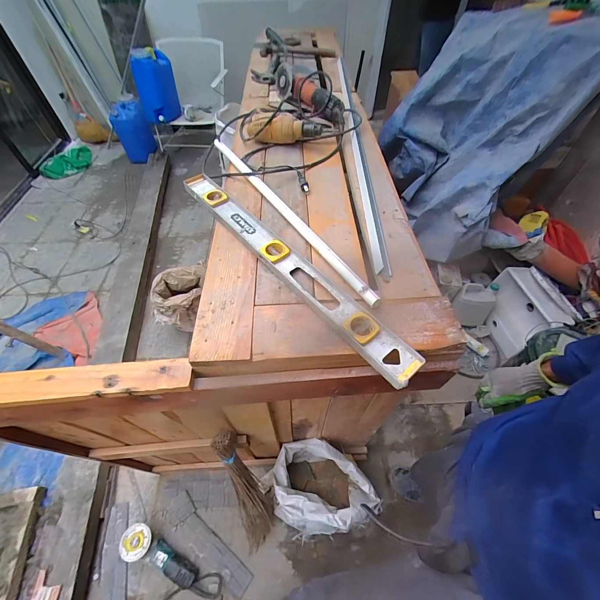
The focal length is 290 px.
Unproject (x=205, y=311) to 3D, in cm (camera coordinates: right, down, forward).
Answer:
(-15.2, 1.9, 47.2)

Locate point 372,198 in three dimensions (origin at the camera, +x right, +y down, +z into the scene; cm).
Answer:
(16.0, -22.5, 64.6)

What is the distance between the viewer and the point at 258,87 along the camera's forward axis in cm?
100.5

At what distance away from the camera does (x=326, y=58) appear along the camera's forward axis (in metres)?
1.309

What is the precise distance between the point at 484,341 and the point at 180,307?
1494 millimetres

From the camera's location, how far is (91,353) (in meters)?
1.376

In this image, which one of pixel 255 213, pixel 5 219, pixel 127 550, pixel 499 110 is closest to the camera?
pixel 255 213

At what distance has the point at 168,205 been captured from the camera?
7.023 ft

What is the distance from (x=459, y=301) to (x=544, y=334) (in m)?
0.384

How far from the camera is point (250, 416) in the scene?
65.9cm

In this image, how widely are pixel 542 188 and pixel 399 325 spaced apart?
195.4cm

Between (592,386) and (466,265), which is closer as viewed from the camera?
(592,386)

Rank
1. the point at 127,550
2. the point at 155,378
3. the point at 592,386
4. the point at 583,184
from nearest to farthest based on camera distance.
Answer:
the point at 592,386 < the point at 155,378 < the point at 127,550 < the point at 583,184

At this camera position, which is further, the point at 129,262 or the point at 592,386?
the point at 129,262

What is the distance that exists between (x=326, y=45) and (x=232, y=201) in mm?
1264

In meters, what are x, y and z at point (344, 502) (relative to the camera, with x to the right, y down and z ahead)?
(0.149, 0.684, 0.986)

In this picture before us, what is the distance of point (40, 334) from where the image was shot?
1.458 meters

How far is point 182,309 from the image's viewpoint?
134.8cm

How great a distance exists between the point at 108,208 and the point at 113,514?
191.4cm

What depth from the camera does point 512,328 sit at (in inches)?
57.22

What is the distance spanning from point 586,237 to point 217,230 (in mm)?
2164

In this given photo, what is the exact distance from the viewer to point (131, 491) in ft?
3.656

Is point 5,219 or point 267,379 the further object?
point 5,219
